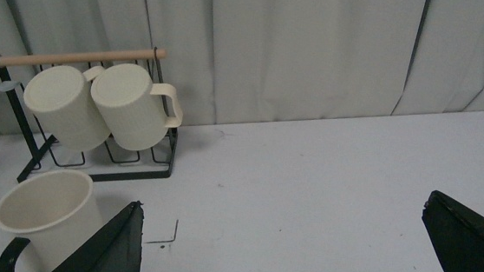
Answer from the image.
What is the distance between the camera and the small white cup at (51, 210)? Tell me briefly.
Around 39.9 centimeters.
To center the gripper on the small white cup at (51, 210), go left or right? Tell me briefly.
Easy: left.
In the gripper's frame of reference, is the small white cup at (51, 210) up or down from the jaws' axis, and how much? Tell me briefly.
About 21.5 centimeters down.
